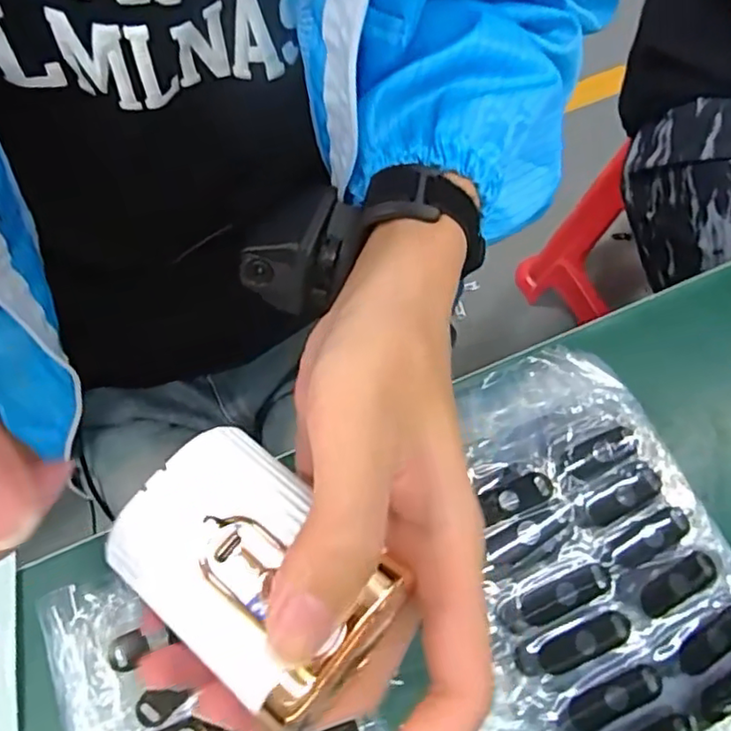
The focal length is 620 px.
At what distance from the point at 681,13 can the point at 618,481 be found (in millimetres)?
533

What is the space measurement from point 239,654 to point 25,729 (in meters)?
0.18

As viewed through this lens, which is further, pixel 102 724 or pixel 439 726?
pixel 102 724

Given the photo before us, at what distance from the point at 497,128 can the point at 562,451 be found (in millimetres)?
145

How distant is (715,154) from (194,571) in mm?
606

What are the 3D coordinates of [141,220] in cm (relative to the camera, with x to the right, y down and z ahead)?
(-13.7, -8.9, 38.6)

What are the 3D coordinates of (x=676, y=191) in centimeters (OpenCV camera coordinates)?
(30.7, -17.1, 60.9)

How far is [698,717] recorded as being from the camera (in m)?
0.24

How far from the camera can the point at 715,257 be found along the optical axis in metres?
0.57

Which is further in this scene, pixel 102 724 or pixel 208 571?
pixel 102 724

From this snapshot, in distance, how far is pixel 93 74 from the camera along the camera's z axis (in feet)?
0.83

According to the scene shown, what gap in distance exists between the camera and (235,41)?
25.7 centimetres

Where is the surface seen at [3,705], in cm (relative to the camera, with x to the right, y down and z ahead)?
(-16.0, 15.1, 27.4)

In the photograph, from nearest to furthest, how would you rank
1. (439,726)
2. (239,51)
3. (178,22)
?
(439,726) → (178,22) → (239,51)

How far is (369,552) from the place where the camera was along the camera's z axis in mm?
147

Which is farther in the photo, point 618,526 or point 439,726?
point 618,526

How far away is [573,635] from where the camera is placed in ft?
0.83

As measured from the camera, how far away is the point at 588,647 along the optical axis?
0.817ft

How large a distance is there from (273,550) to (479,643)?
6.8 cm

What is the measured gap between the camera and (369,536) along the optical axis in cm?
14.7

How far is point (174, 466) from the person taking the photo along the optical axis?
0.574ft

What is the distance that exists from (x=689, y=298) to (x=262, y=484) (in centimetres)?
28.9

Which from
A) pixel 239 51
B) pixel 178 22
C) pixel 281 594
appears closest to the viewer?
pixel 281 594
